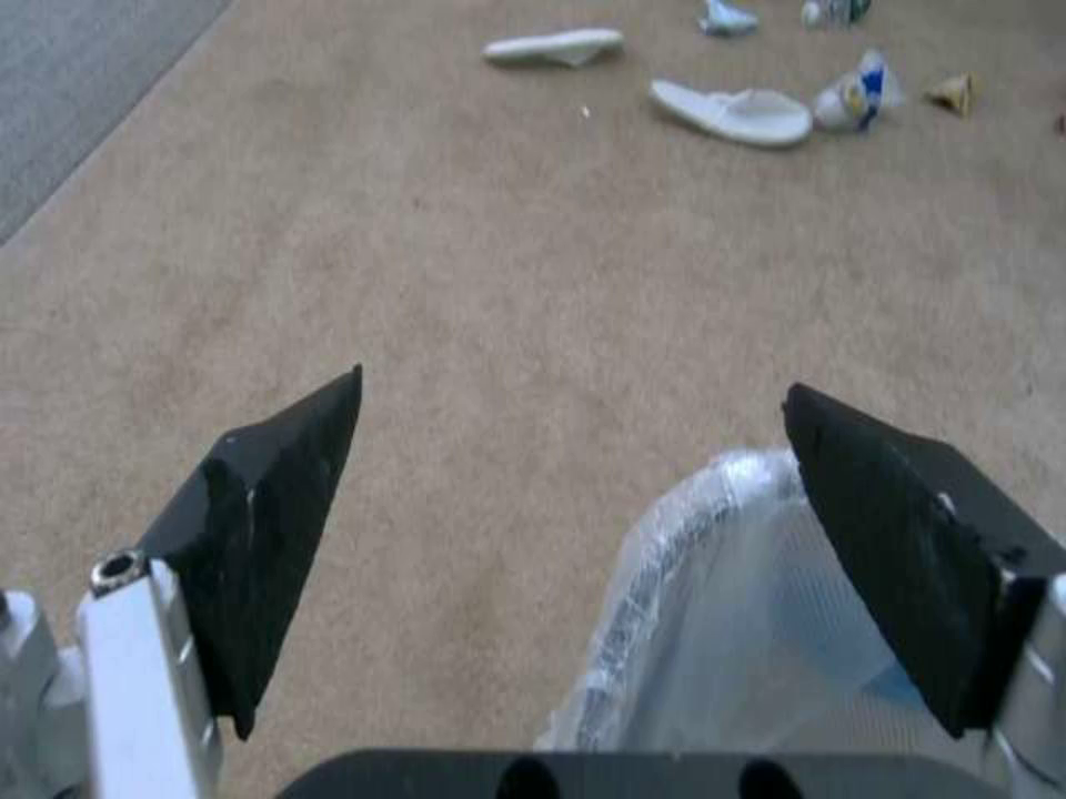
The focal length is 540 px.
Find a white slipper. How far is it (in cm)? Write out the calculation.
Pixel: (761, 118)
Endpoints: (669, 110), (811, 122)
Span in the image = sqrt((811 - 669)^2 + (122 - 110)^2) = 143 px
Real span: about 22.5 cm
Depth = focal length * real span / span in the image = 540 * 22.5 / 143 = 85.0 cm
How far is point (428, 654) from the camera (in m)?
0.436
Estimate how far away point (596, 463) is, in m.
0.538
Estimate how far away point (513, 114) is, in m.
0.866
